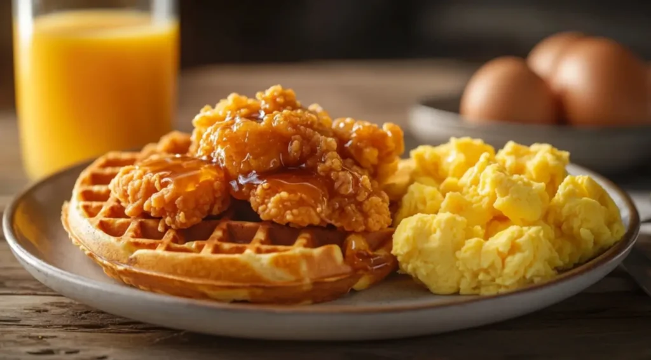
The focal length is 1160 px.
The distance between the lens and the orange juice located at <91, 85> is 64 cm.
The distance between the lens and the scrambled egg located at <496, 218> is 44 cm.
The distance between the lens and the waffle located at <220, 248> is 43 cm.
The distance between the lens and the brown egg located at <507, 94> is 65 cm.
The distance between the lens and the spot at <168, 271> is 41 cm.
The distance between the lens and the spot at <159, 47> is 67 cm.
